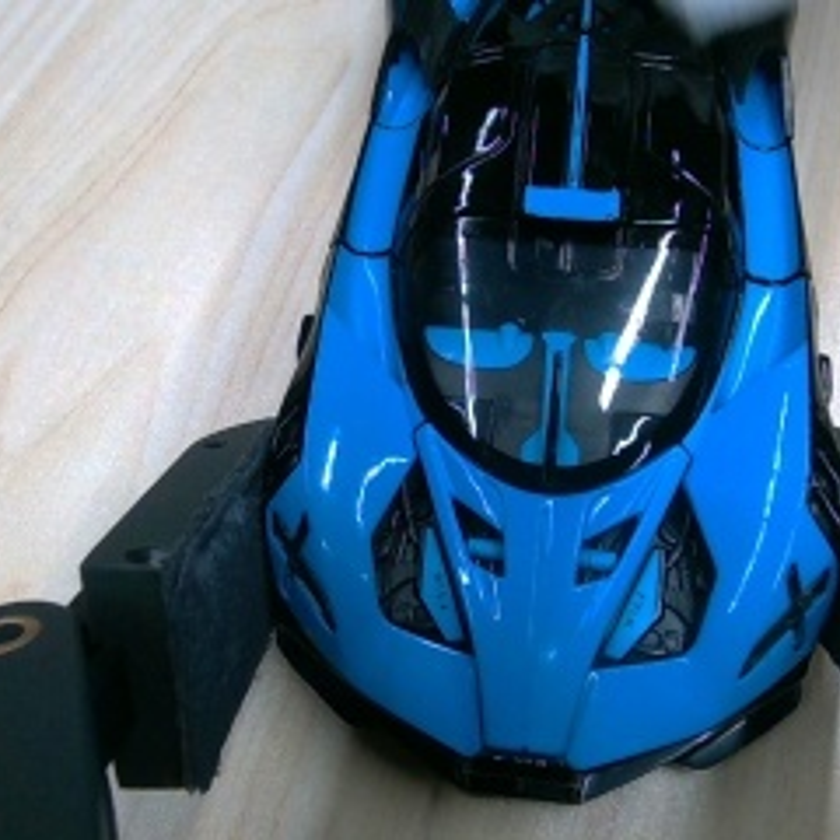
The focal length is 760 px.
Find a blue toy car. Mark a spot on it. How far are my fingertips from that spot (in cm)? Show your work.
Where the fingertips would meet: at (533, 470), depth ≈ 11.4 cm
Blue toy car: at (547, 516), depth ≈ 7.6 cm
Forward = object depth − fingertip depth = 7.6 − 11.4 = -3.8 cm
Right of the fingertips ≈ -0.2 cm
Down from the fingertips ≈ 0.2 cm
Total distance = √(forward² + right² + down²) = √((-3.8)² + (-0.2)² + 0.2²) = 3.8 cm
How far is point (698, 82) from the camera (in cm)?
9.1
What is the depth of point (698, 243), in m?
0.08
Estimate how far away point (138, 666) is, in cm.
6.4
